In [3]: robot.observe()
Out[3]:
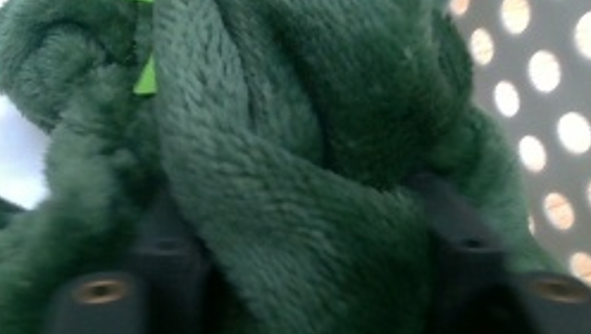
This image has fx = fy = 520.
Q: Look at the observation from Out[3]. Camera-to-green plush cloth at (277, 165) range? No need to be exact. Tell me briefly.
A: 8 centimeters.
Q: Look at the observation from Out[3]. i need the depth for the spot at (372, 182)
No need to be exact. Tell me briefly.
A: 8 centimeters from the camera.
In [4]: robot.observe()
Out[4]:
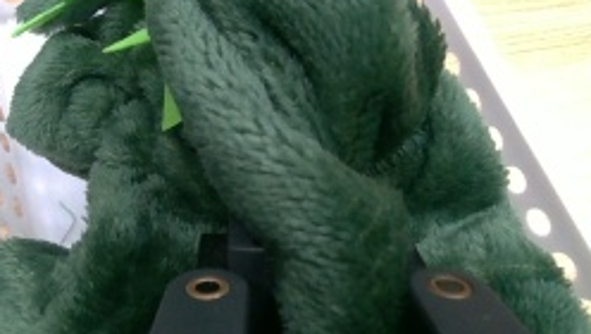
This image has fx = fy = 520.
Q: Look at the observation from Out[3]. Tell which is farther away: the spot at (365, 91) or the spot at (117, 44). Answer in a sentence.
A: It would be the spot at (117, 44).
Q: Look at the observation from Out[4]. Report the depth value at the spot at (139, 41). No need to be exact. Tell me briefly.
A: Depth: 11 centimeters.
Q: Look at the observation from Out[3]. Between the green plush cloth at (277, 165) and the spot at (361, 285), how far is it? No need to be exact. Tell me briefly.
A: Somewhere around 2 centimeters.
